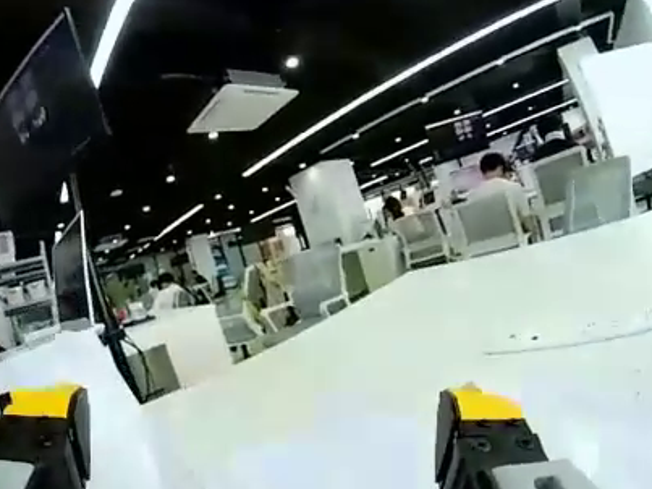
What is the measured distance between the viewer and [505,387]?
0.902 feet

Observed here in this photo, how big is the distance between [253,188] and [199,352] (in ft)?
12.049

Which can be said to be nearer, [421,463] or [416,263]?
[421,463]

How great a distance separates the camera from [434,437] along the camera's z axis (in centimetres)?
24.4

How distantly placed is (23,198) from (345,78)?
381.6cm

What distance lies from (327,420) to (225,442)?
11.6 cm

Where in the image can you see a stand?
(75,191)

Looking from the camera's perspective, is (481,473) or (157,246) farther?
(157,246)

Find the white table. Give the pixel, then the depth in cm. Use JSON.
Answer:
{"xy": [392, 399], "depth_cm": 33.9}

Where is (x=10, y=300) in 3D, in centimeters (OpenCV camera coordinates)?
(-403.9, 77.2, 296.5)

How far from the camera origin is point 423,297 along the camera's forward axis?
743mm

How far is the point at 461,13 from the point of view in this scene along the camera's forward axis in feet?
9.291

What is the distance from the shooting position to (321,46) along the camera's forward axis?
9.822 feet

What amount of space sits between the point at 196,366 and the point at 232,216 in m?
3.519

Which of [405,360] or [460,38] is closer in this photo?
[405,360]

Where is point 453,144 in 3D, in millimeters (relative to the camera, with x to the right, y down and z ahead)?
(1140, -845, 2742)

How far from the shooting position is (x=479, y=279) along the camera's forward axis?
0.710 meters

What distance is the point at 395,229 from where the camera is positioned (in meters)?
3.653

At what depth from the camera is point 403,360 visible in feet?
1.438
